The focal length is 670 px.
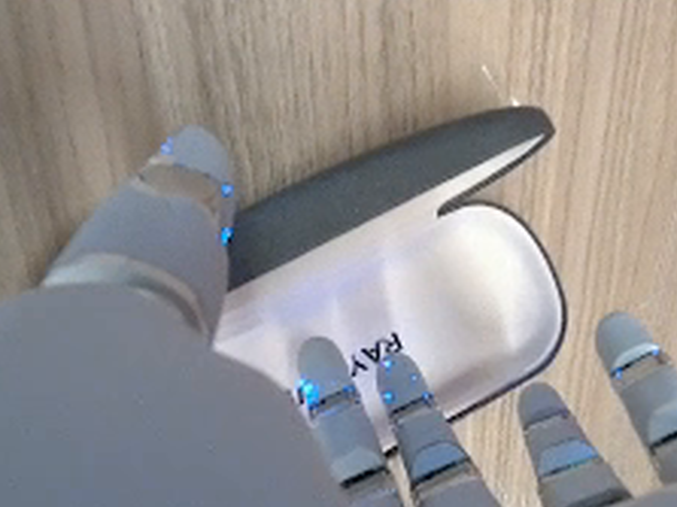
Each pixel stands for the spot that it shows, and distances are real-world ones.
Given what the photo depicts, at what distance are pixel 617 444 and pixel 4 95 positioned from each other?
0.323 meters

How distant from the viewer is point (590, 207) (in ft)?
0.877

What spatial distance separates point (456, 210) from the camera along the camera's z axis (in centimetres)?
23.1

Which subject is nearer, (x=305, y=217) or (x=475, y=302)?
(x=305, y=217)

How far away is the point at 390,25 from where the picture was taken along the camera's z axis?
0.209 meters

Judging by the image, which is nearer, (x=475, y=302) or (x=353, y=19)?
(x=353, y=19)

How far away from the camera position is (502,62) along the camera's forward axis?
226 mm

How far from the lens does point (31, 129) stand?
7.40 inches

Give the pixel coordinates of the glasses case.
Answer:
(426,292)

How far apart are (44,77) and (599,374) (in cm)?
26.0

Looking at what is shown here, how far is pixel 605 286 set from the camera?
292mm

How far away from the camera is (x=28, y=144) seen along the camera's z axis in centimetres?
18.9

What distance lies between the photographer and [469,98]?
22.8 centimetres

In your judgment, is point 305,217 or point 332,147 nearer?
point 305,217

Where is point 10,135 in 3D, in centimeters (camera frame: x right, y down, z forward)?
(-8.3, -2.6, 18.7)

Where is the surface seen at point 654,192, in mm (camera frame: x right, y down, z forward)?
(131, -22, 276)

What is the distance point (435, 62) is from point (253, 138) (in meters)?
0.060

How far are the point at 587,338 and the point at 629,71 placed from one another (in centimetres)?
11.3
